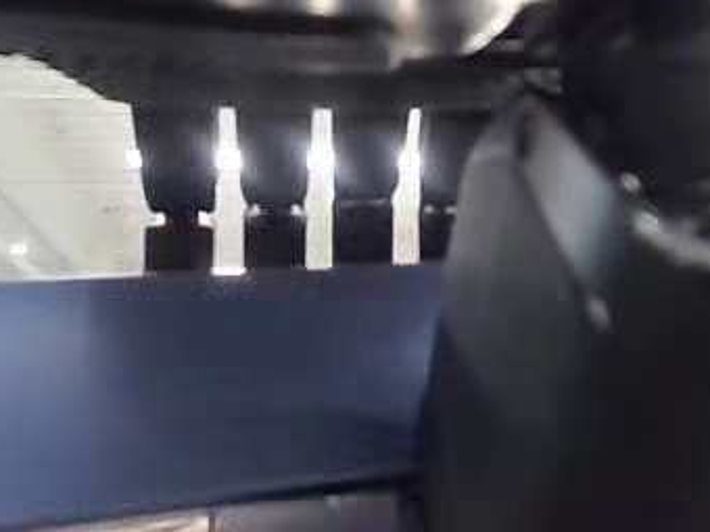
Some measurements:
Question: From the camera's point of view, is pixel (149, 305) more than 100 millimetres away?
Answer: No

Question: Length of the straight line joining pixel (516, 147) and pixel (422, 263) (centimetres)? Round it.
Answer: 4 centimetres

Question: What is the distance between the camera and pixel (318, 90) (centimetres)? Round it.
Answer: 7 centimetres

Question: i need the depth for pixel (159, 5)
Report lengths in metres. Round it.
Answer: 0.05 metres

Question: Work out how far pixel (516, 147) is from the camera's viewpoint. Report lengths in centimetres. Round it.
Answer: 6 centimetres

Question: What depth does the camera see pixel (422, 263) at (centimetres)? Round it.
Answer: 9 centimetres

